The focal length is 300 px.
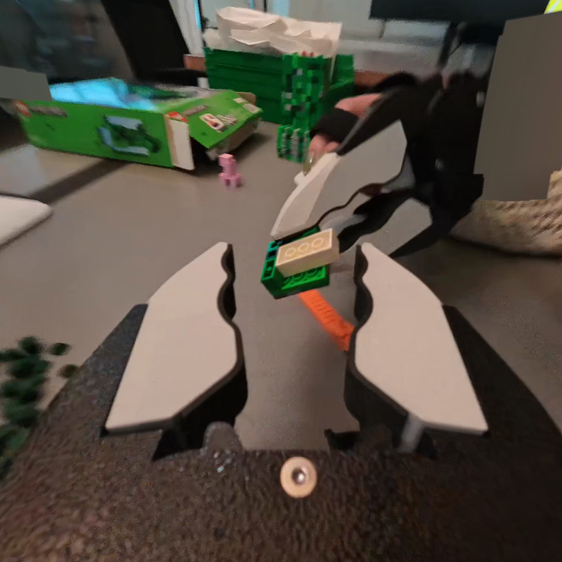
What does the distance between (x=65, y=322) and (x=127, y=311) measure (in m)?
0.042

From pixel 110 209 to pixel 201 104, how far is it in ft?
0.760

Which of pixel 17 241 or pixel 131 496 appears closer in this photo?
pixel 131 496

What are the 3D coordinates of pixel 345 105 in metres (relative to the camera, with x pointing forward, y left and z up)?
(0.185, -0.042, 0.112)

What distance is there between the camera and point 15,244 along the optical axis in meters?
0.305

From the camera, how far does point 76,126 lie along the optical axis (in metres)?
0.455

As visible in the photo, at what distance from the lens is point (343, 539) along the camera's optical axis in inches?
1.75

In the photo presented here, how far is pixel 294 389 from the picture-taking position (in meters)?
0.192

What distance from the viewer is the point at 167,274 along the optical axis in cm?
27.3

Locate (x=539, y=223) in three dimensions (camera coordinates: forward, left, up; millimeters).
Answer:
(271, -245, 55)

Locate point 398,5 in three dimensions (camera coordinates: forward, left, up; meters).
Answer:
(2.104, -0.880, 2.059)

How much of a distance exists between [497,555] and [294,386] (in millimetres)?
156

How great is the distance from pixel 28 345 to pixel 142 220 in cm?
17.6

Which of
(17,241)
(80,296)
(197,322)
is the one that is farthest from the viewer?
(17,241)

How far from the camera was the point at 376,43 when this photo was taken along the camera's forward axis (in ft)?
10.924

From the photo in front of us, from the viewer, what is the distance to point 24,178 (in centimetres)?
41.7

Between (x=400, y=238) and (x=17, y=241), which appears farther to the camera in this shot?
(x=17, y=241)

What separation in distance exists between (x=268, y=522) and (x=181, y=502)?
0.014 metres

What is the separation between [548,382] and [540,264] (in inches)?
5.97

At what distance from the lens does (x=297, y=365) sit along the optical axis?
0.673 feet

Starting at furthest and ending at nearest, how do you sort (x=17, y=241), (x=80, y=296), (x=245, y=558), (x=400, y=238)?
1. (x=17, y=241)
2. (x=80, y=296)
3. (x=400, y=238)
4. (x=245, y=558)

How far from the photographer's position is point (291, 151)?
0.485 metres

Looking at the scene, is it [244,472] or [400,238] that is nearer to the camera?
[244,472]
